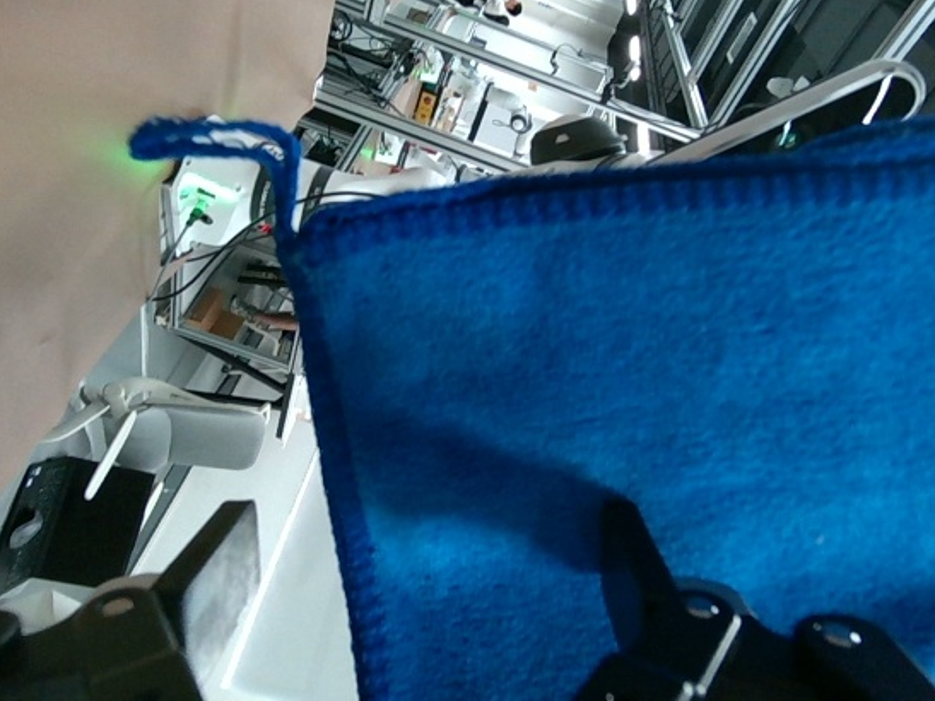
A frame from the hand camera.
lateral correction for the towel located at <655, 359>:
Right.
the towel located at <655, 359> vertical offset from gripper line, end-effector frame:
52 millimetres up.
